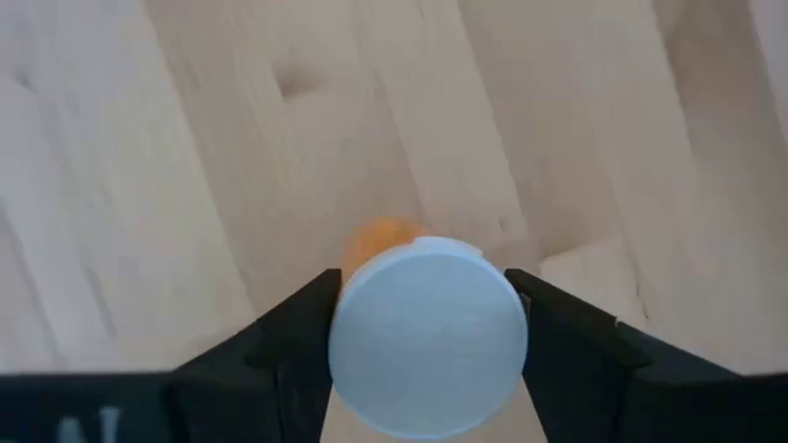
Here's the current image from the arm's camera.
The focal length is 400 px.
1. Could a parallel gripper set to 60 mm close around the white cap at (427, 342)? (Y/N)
Y
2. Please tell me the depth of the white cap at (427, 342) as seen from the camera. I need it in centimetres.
Roughly 8.4 cm from the viewpoint.
